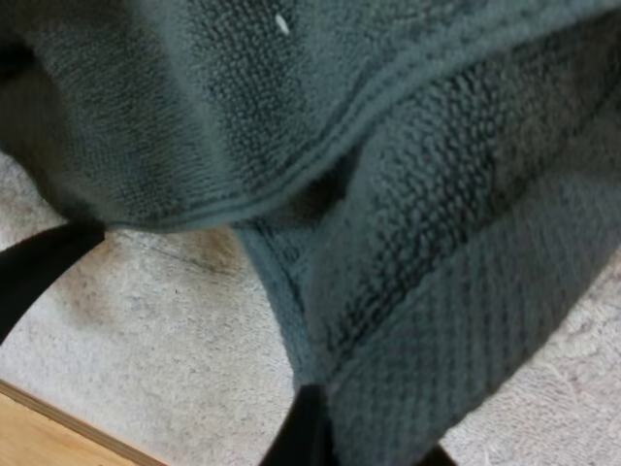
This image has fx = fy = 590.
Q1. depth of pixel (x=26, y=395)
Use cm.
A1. 30.6

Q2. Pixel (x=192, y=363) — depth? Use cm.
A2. 25.0

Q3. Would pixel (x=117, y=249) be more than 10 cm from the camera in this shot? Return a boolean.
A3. True

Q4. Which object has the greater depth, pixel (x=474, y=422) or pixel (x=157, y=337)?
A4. pixel (x=157, y=337)

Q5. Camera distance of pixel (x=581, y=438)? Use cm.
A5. 20.2

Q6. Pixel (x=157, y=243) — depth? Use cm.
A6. 22.2

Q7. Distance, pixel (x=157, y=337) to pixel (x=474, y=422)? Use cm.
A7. 13.1

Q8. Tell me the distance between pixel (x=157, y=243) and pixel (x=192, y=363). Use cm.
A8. 5.8

